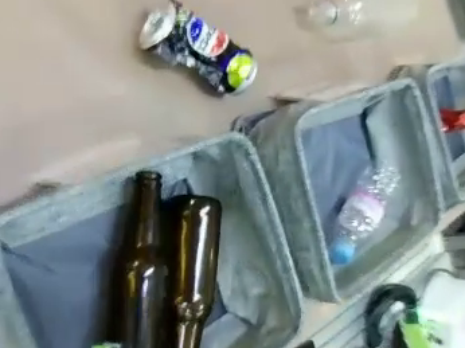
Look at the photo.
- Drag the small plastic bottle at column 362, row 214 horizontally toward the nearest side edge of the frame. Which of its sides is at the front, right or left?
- right
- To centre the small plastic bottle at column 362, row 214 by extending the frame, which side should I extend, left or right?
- right
